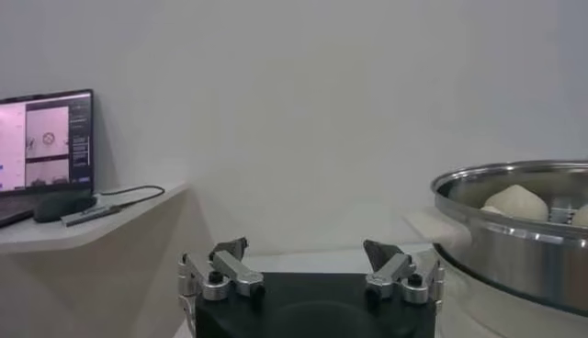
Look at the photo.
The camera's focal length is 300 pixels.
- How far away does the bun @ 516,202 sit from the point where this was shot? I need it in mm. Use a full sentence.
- Relative to the camera, the bun @ 516,202 sits at a depth of 404 mm.
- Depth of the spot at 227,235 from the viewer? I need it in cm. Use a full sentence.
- The estimated depth of the spot at 227,235 from the camera is 74.0 cm.
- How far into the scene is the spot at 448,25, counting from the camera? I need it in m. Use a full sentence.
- In this image, the depth of the spot at 448,25 is roughly 0.635 m.
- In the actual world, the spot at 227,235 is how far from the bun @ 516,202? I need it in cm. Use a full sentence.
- The 3D distance between the spot at 227,235 and the bun @ 516,202 comes to 58.6 cm.
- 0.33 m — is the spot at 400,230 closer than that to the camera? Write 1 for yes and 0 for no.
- 0
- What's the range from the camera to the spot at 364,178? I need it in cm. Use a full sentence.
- The camera is separated from the spot at 364,178 by 69.4 cm.
